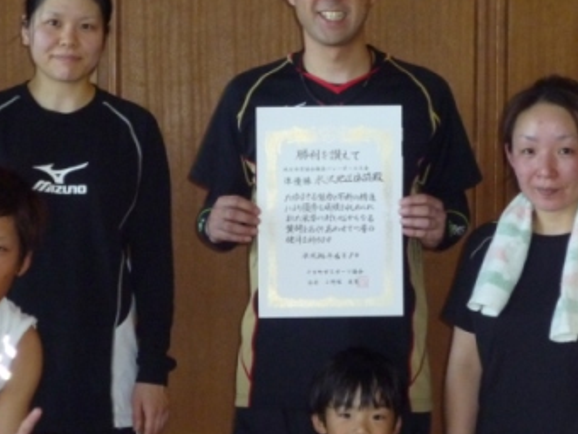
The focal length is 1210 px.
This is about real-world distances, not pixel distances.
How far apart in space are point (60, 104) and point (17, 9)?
3.52 feet

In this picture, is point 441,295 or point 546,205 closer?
point 546,205

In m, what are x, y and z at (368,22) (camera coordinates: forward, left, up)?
(4.07, -0.26, 0.65)

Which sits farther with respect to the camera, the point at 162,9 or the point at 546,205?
the point at 162,9

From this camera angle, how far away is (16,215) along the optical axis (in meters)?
2.47

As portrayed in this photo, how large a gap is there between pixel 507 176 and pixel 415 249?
3.76ft

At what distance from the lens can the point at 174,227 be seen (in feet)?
13.4

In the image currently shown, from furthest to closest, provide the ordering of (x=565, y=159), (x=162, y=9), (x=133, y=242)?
(x=162, y=9)
(x=133, y=242)
(x=565, y=159)

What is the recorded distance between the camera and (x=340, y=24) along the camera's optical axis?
2964 mm

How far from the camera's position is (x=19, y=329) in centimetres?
254

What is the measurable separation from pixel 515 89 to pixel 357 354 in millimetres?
1583

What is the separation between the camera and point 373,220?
2.99 m

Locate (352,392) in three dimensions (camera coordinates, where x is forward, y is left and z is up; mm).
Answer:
(2750, -145, -399)

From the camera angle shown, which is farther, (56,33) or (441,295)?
(441,295)

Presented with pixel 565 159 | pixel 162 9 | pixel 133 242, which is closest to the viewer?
pixel 565 159

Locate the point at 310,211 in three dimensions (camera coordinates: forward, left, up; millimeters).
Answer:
(3002, -52, 13)

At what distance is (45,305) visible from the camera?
9.80ft

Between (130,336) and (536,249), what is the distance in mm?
1090

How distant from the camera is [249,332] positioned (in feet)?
9.91

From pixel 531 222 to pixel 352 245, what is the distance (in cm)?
48

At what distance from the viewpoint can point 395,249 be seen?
2.98 metres

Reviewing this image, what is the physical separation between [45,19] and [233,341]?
1.48 m

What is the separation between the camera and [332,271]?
9.78 feet
